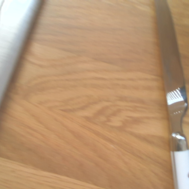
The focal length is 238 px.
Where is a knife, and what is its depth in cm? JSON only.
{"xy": [173, 71], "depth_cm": 20.8}
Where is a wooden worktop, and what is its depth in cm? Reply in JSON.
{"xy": [87, 98], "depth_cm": 21.0}
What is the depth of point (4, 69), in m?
0.206
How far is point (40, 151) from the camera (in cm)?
20.8
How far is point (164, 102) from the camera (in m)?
0.208
